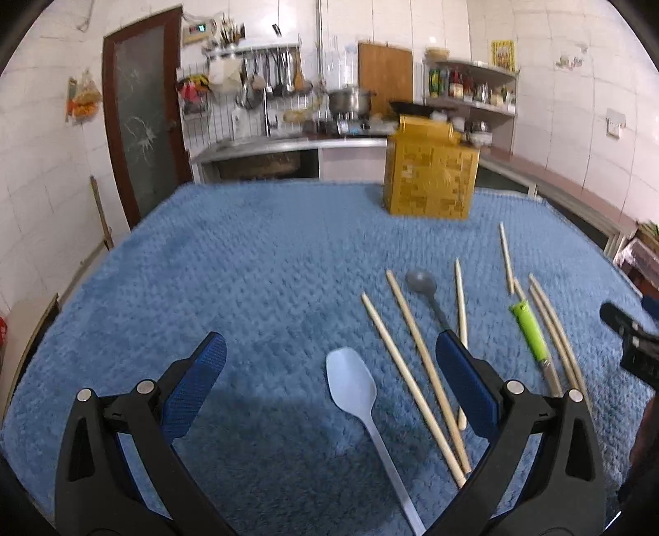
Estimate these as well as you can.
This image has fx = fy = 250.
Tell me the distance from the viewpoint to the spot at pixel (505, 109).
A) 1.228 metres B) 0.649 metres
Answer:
A)
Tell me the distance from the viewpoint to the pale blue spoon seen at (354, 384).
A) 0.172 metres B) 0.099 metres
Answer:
A)
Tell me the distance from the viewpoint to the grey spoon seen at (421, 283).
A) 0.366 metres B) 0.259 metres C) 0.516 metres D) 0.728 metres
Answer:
B)
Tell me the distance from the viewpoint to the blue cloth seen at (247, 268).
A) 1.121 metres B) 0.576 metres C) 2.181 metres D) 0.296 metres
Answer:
D)
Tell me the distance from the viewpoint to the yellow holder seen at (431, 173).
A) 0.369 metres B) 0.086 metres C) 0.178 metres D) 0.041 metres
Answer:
A)
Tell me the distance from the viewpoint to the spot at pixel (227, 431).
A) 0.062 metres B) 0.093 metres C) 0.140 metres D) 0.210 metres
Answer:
C)
